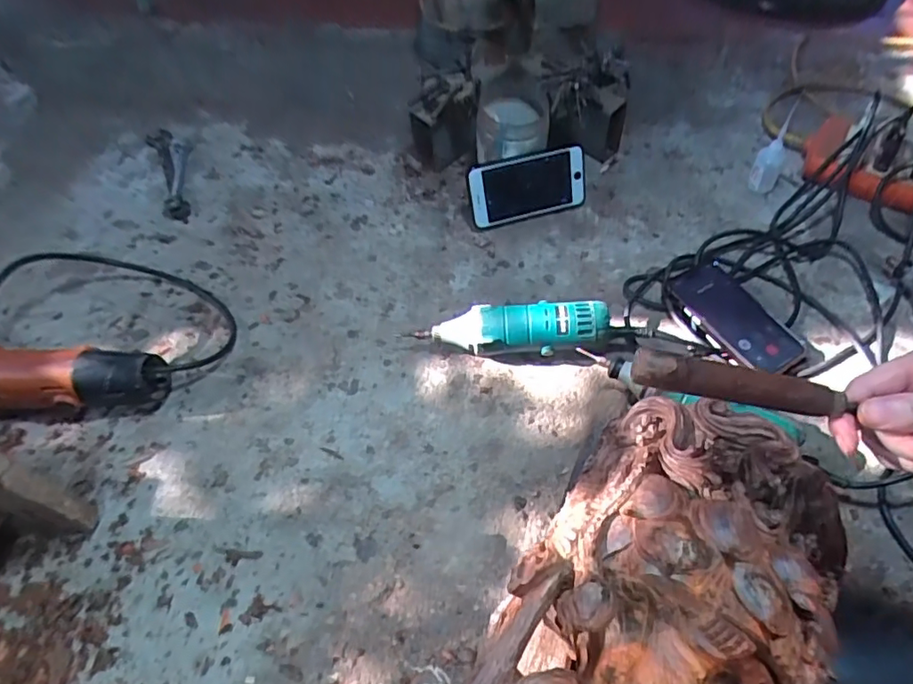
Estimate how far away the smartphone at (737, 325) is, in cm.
66.4
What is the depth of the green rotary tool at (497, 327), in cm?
63.2
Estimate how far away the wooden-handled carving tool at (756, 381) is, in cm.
31.6
